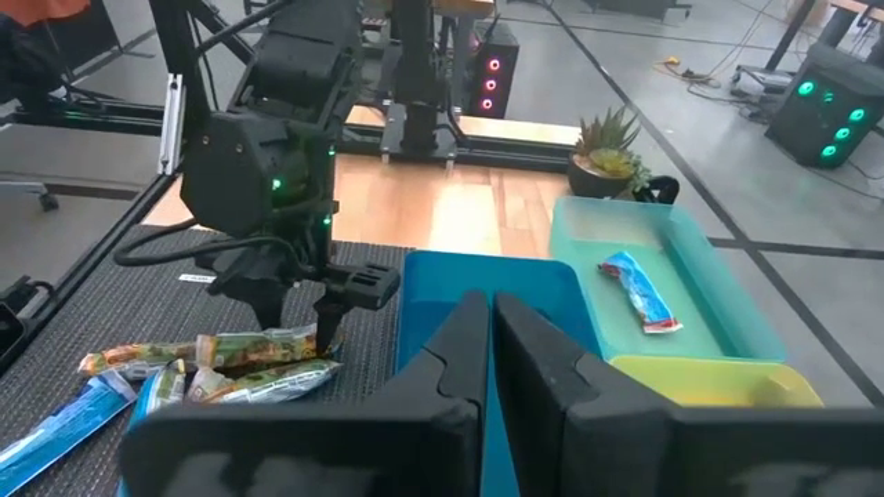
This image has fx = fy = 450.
- Left of the end effector or right of it, where's the yellow plastic bin located at (700, 381)? Tell me briefly.
- Right, that's it.
- If the end effector travels 8 inches straight along where it's pointed, does it stop short of the yellow plastic bin located at (700, 381)? (yes/no)
- Yes
- in gripper-cam coordinates, is the yellow plastic bin located at (700, 381) an up move or a down move? Answer in a sentence.
- It has to go down to point at the yellow plastic bin located at (700, 381).
